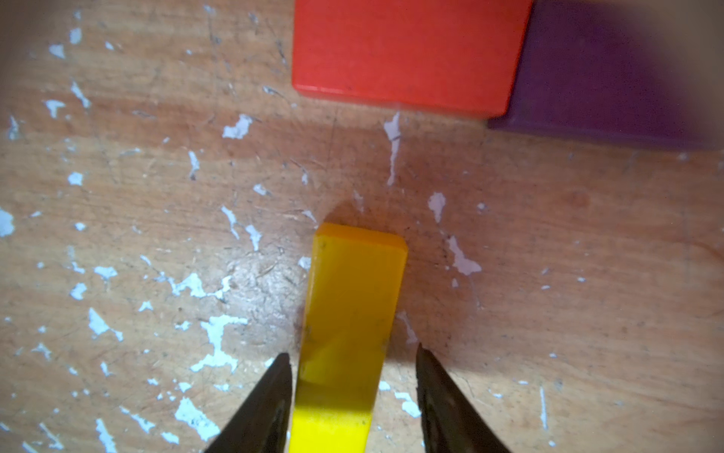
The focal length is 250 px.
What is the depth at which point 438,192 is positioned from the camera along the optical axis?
0.088m

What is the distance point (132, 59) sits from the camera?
0.271 ft

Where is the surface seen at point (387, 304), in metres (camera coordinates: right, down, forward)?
(0.011, 0.024, 0.080)

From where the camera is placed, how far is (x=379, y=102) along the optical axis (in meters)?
0.072

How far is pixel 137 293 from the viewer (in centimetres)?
10.2

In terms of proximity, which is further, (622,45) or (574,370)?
(574,370)

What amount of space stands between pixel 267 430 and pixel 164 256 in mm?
71

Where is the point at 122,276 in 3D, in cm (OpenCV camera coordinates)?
(-9.3, 2.0, 10.1)

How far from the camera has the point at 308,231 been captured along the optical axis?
9.2 cm

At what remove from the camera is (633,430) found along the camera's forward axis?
0.350 ft

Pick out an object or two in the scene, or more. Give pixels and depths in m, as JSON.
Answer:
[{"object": "orange-red block", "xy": [404, 50], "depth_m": 0.066}, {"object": "yellow bar", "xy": [355, 310], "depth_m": 0.081}, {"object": "purple block", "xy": [604, 74], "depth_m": 0.066}]

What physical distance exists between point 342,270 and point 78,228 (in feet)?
0.343

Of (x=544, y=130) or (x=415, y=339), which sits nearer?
(x=544, y=130)

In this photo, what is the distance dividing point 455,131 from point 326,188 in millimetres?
46

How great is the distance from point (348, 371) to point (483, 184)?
75 mm

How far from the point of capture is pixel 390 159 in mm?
85

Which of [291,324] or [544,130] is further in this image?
[291,324]

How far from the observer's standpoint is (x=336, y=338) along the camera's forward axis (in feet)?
0.273
